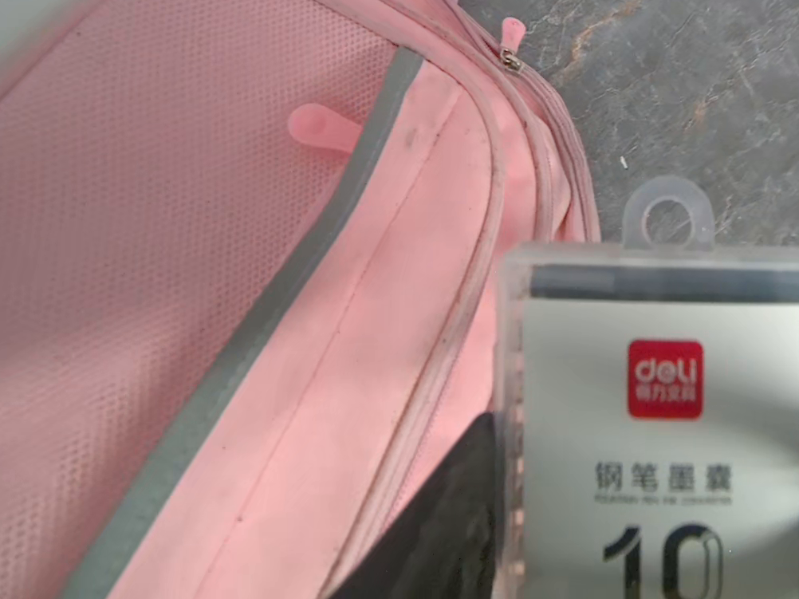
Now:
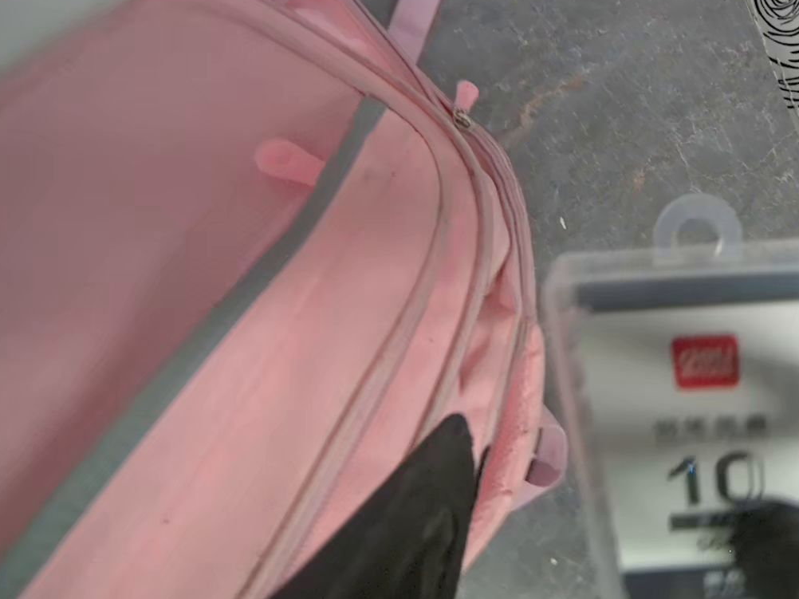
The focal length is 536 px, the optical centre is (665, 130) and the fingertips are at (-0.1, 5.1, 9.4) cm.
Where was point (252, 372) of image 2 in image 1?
[308, 364]
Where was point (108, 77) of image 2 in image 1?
[122, 47]
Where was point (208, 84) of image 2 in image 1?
[229, 46]
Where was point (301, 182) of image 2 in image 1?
[339, 149]
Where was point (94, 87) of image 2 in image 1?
[108, 59]
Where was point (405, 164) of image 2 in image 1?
[449, 121]
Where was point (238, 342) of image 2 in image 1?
[290, 333]
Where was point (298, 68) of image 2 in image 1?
[325, 21]
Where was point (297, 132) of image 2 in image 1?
[329, 94]
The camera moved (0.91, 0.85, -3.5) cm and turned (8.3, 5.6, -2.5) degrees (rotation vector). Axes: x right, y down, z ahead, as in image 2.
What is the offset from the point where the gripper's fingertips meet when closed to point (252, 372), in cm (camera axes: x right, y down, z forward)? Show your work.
In image 1: (308, 364)
Lens distortion: small
Without the rotation = (308, 364) rotated by (-8.3, -5.6, 2.5) degrees = (179, 467)
Shift in y = 467 - 372 = 95 px
Pixels from centre = 467 - 130 = 337 px
Depth = (focal length * move down - pixels from centre * move ahead) / shift = (536 * 0.85 - 337 * (-3.5)) / 95 = (455.6 - (-1179.5)) / 95 = 1635.1 / 95 = 17.2 cm
Right of the camera: about -13.2 cm
Down from the camera: about 7.3 cm
Offset = (right, down, depth) - fingertips = (-13.2, 7.3, 17.2) - (-0.1, 5.1, 9.4) = (-13.1, 2.2, 7.8) cm
Between the fingers? no
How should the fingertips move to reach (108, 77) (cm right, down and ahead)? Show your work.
In image 1: (122, 47)
Lens distortion: small
Without the rotation = (122, 47) rotated by (-8.3, -5.6, 2.5) degrees = (17, 93)
Shift in x = 17 - 108 = -91 px
Pixels from centre = 17 - 665 = -648 px
Depth = (focal length * move right - pixels from centre * move ahead) / shift = (536 * 0.91 - (-648) * (-3.5)) / (-91) = (487.76 - 2268) / (-91) = -1780.24 / (-91) = 19.6 cm
Right of the camera = (x - centre x) * depth / focal length = (108 - 665) * 19.6 / 536 = -20.4 cm
Down from the camera = (y - centre y) * depth / focal length = (77 - 130) * 19.6 / 536 = -1.9 cm
Offset = (right, down, depth) - fingertips = (-20.4, -1.9, 19.6) - (-0.1, 5.1, 9.4) = (-20.3, -7.0, 10.2) cm
Between the fingers? no
